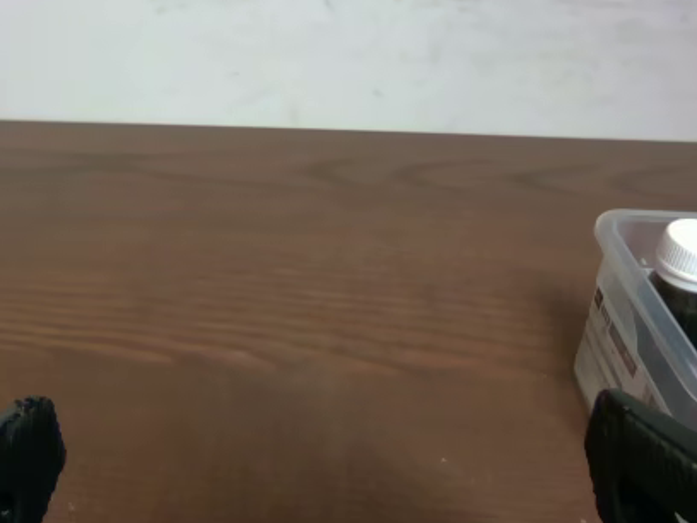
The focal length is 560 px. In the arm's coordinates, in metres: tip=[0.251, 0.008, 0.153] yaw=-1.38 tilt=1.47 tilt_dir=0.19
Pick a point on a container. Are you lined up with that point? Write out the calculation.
Container: pixel (624, 310)
Spot straight below the gripper: below the picture
Gap right in the picture ≈ 0.148 m
Gap up in the picture ≈ 0.134 m
Picture right, in the arm's axes = (cos(yaw), sin(yaw)) = (cos(-1.38), sin(-1.38)) = (0.190, -0.982)
Picture up, in the arm's axes = (-sin(yaw), cos(yaw)) = (0.982, 0.190)
Move = gap right × picture right + gap up × picture up = 0.148 × (0.190, -0.982) + 0.134 × (0.982, 0.190) = (0.160, -0.120) m
Goal = tip + move = (0.251, 0.008) + (0.160, -0.120) = (0.411, -0.112) m
Length of the move = √(0.160² + (-0.120)²) = 0.200 m
Lined up (within 0.02 m)? 0.200 ≥ 0.02, so no
